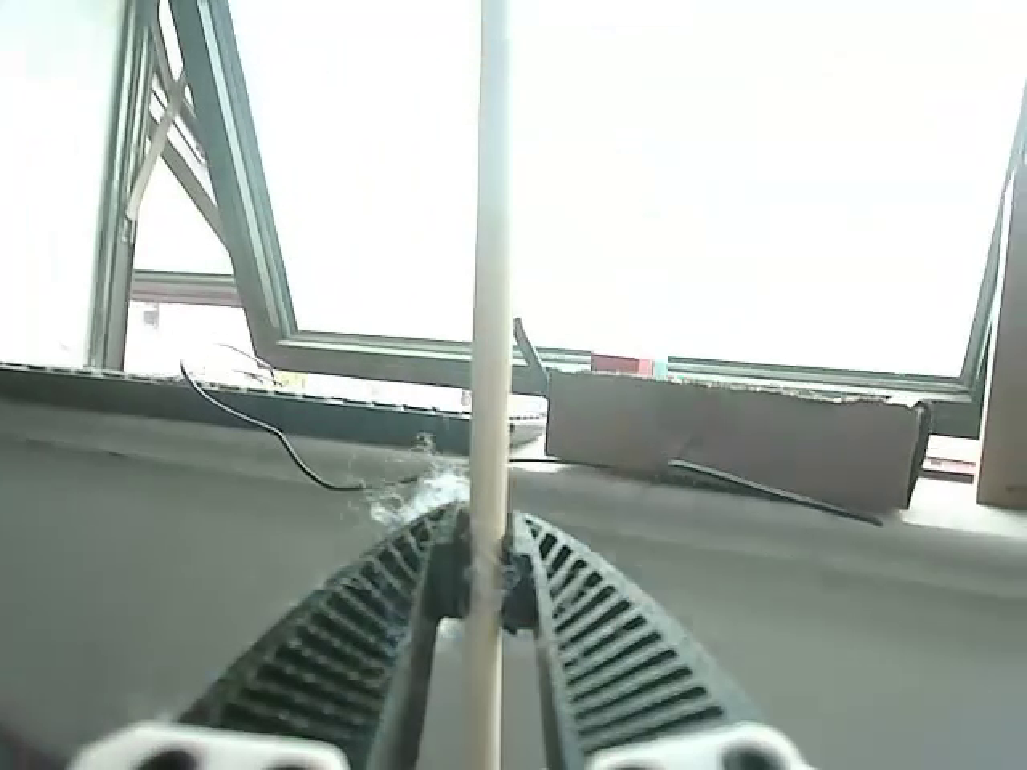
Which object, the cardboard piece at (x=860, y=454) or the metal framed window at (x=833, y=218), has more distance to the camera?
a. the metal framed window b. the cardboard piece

a.

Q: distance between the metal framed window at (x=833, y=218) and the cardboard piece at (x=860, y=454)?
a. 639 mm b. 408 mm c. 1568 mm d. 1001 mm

b.

